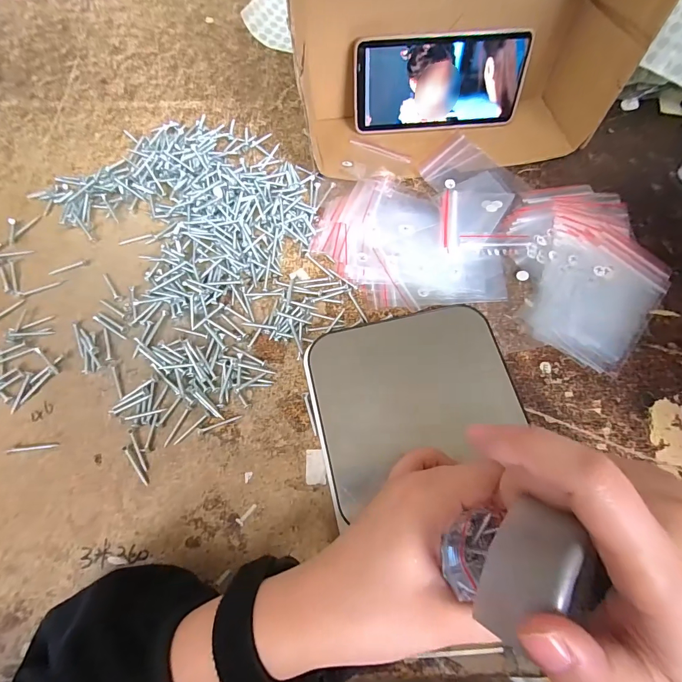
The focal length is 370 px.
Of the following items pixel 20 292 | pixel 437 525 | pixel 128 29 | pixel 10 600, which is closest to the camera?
pixel 437 525

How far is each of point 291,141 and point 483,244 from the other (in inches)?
8.99

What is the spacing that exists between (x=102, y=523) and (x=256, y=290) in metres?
0.21

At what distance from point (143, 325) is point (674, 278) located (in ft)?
1.55

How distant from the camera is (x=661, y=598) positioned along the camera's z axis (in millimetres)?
113

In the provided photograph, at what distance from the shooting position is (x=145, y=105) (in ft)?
1.33

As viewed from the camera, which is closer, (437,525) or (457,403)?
(437,525)

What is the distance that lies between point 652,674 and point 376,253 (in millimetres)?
285

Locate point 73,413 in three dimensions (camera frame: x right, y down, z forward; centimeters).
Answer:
(-21.3, 5.7, 29.1)

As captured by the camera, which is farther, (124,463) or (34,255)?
(34,255)

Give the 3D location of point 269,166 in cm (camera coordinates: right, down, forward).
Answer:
(-7.3, -17.7, 37.1)

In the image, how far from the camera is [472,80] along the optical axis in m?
0.36

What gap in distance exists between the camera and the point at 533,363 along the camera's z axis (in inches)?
11.95

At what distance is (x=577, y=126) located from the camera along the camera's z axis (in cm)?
36.1

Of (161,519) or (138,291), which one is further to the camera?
(138,291)

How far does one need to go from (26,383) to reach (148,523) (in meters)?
0.15

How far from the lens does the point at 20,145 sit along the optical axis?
38.5cm

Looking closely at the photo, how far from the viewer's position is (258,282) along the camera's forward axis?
0.33 metres

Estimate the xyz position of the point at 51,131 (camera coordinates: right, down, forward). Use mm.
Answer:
(-312, -226, 394)

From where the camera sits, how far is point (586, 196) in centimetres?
35.4

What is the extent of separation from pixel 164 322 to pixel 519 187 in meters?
0.36

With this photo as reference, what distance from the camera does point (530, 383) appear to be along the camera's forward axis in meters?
0.30

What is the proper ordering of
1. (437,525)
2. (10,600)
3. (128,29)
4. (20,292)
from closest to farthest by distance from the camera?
(437,525) < (10,600) < (20,292) < (128,29)
